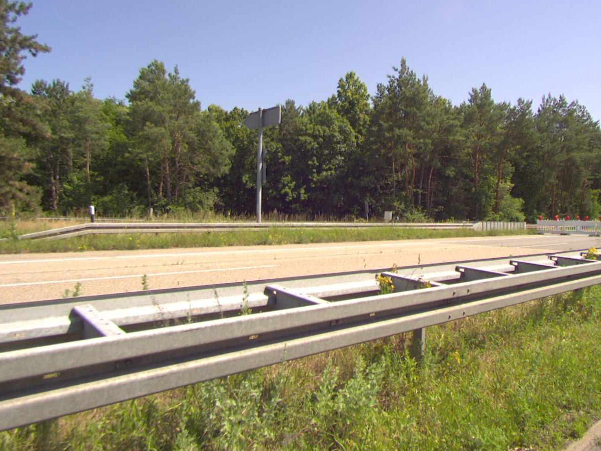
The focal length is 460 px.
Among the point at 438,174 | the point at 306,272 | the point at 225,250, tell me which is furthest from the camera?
the point at 438,174

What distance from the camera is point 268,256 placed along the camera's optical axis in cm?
1214

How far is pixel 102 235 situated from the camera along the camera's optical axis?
14.2 metres

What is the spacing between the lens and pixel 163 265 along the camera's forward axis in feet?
32.0

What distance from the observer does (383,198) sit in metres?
50.6

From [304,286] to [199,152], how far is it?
36460 mm

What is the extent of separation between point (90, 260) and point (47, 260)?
3.01ft

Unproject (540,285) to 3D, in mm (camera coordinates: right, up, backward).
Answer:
(2578, -615, -4920)

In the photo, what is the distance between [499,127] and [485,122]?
6.66 metres

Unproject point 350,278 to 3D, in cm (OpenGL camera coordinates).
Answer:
(86, -88, -797)

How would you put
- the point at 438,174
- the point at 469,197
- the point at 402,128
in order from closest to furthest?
the point at 402,128 → the point at 469,197 → the point at 438,174

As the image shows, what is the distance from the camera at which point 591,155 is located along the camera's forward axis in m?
58.3

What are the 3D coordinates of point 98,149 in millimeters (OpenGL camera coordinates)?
(-20325, 7385, -45874)

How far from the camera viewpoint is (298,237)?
18531mm

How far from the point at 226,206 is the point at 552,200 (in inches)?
2032

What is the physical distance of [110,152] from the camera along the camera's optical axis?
4780cm

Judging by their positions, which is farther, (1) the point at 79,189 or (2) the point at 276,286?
(1) the point at 79,189

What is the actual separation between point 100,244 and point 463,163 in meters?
40.8

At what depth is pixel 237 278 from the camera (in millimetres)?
7759

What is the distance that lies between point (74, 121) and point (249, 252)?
126 ft

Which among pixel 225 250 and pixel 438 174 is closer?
pixel 225 250

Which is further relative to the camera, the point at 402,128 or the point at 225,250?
the point at 402,128

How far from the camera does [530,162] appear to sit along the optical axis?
57178mm
